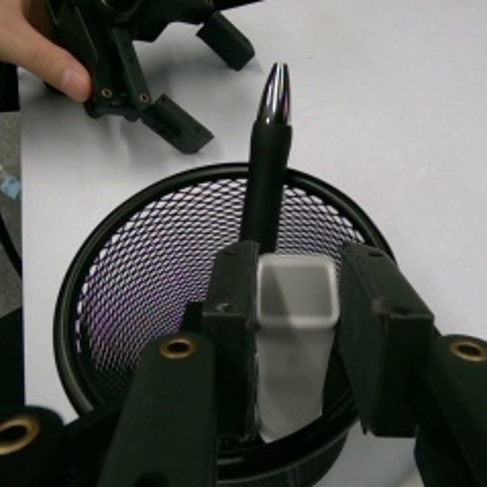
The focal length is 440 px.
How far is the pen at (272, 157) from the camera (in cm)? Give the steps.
Actual size ~ 1.1 cm
Opposite edges: (249, 155), (288, 160)
Apparent size = sqrt((288 - 249)**2 + (160 - 155)**2) = 39 px
Distance from the camera = focal length * actual size / apparent size = 440 * 1.1 / 39 = 12.4 cm
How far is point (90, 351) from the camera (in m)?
0.12
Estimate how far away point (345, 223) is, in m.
0.13
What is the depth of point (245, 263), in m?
0.09
